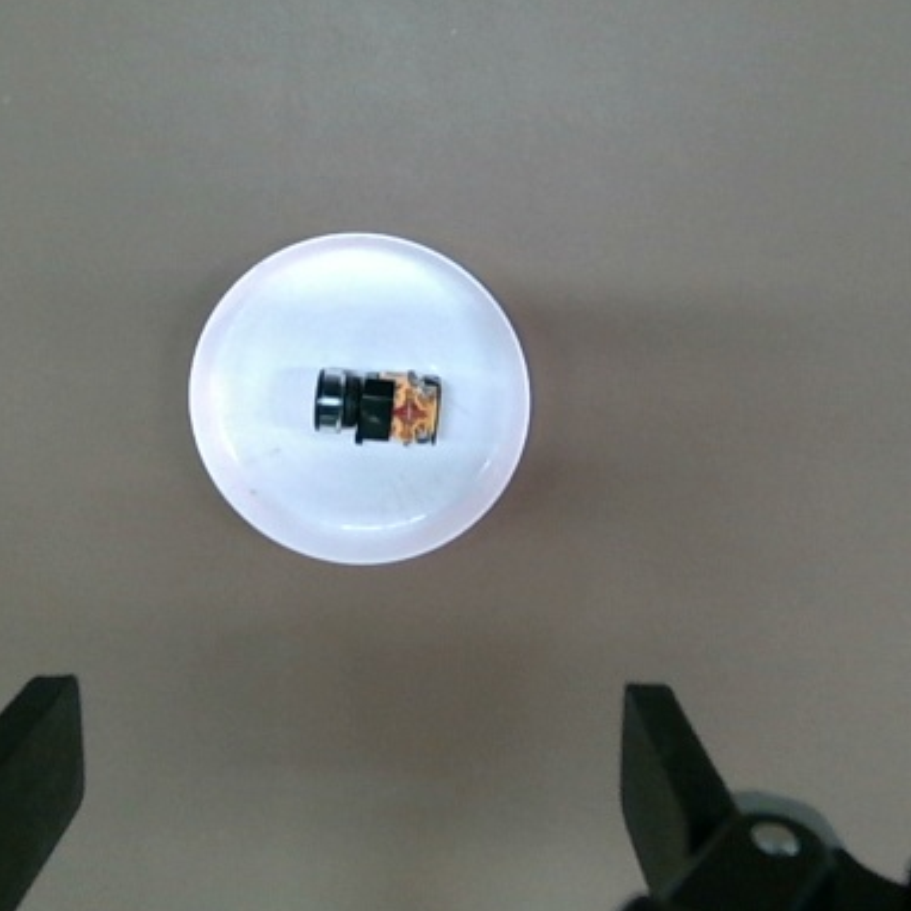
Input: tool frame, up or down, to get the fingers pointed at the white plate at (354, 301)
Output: up
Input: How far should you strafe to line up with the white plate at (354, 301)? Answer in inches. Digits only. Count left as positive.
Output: 0.9
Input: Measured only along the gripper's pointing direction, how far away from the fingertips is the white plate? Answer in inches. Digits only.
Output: 13.8
